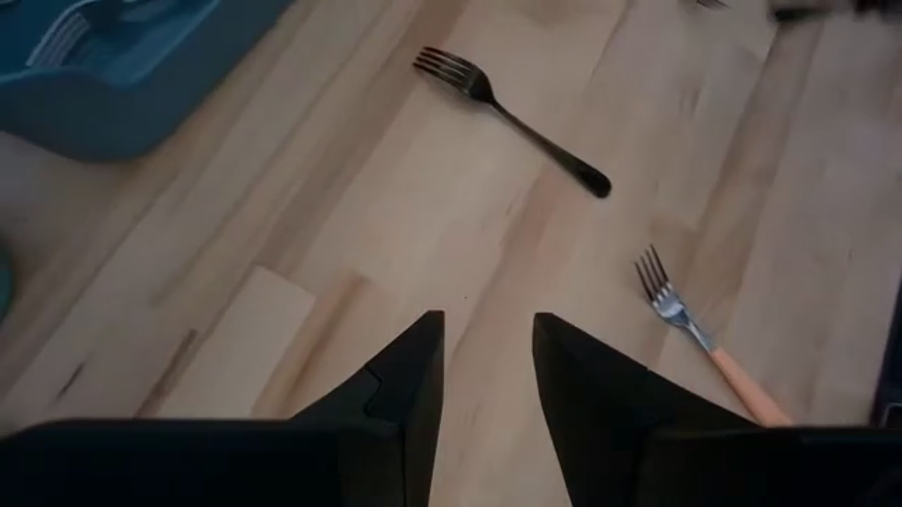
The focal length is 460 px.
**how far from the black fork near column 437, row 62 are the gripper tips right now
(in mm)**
272 mm.

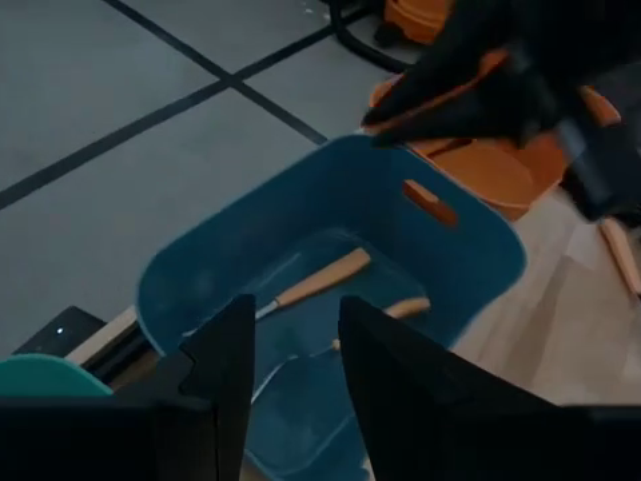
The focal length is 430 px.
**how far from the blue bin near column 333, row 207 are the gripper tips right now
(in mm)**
336 mm.

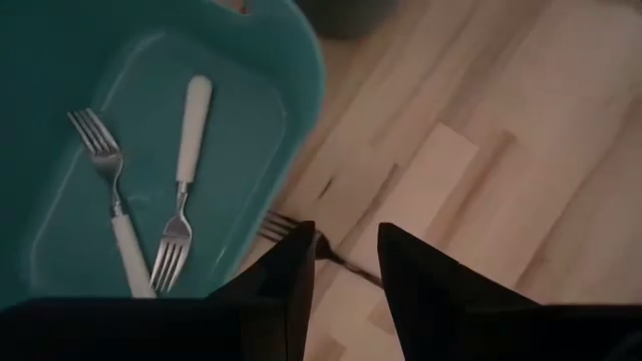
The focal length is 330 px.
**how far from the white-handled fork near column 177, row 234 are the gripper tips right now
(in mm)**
200 mm.

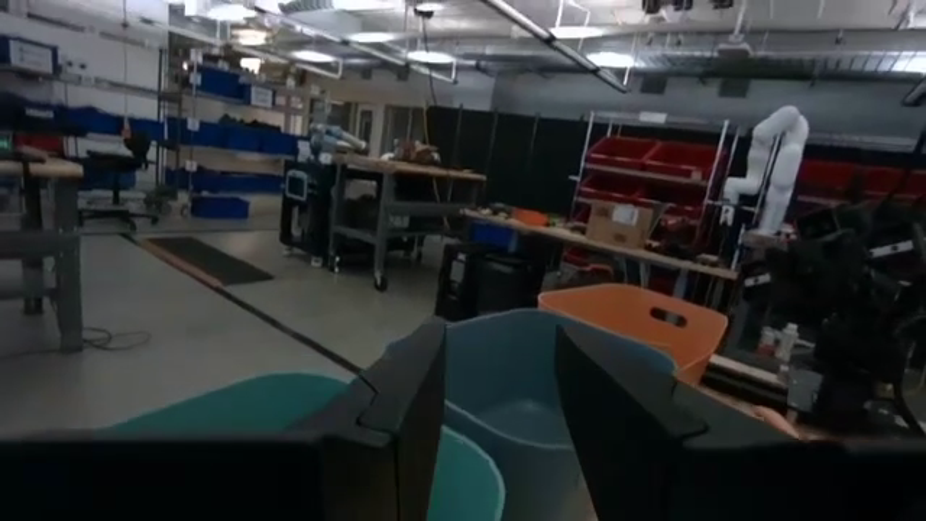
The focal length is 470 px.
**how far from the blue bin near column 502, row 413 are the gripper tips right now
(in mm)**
449 mm.

